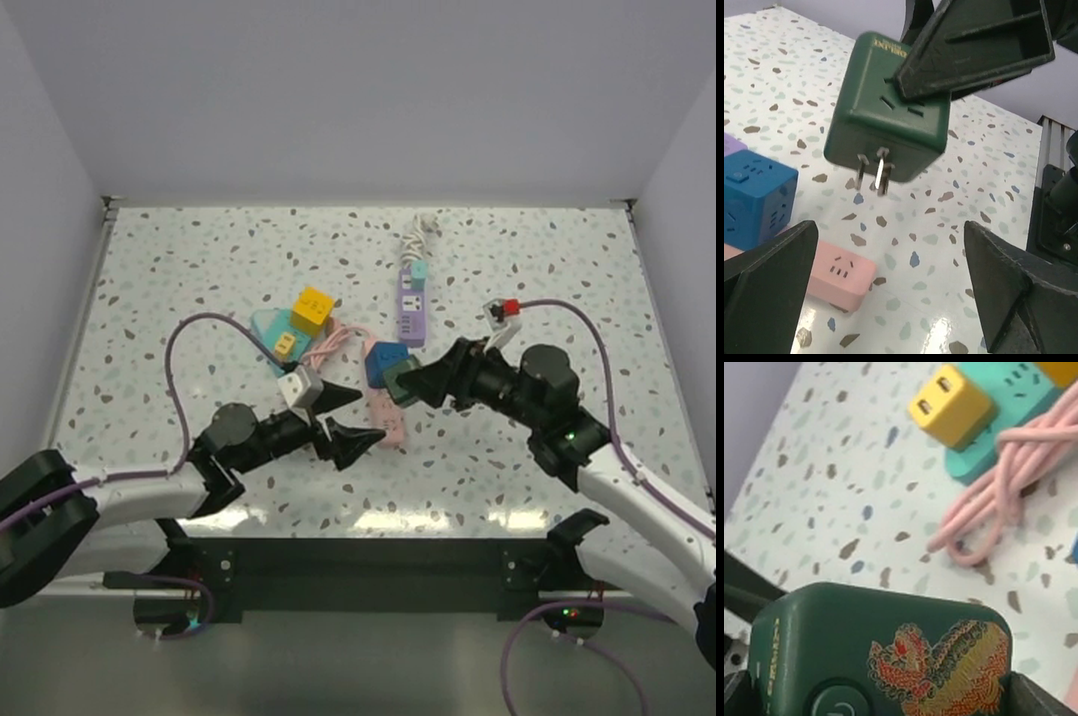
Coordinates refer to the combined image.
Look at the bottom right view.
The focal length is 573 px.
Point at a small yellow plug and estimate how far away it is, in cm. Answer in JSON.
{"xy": [952, 403], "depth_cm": 35.0}
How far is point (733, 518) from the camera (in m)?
0.71
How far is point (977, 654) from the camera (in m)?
0.13
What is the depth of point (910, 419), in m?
0.50
